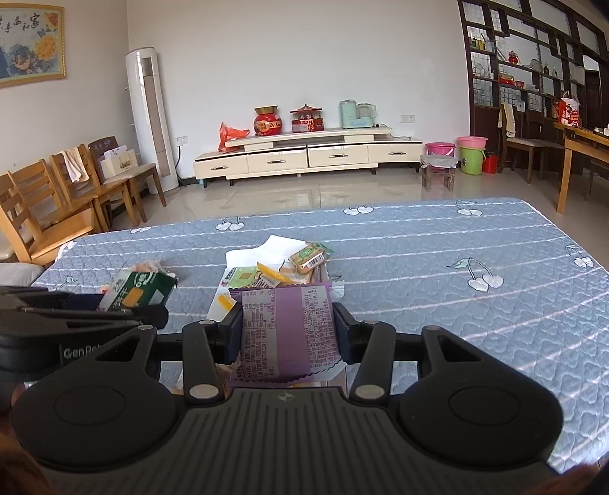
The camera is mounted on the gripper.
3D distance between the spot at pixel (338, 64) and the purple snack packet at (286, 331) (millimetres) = 2958
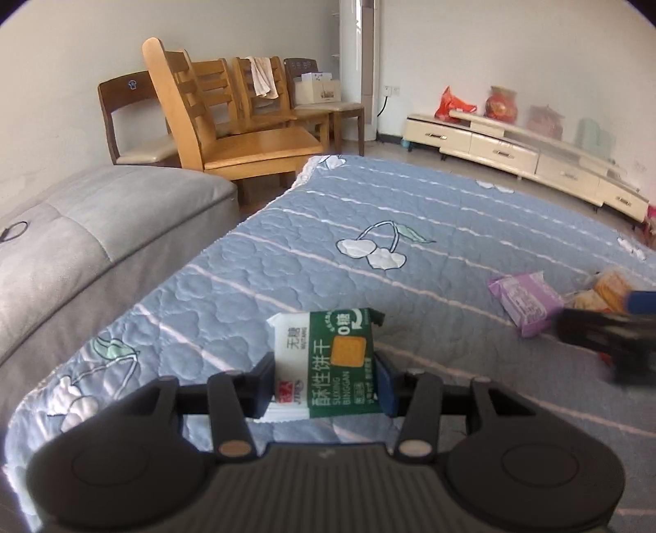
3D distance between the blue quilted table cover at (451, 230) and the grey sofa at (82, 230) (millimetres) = 598
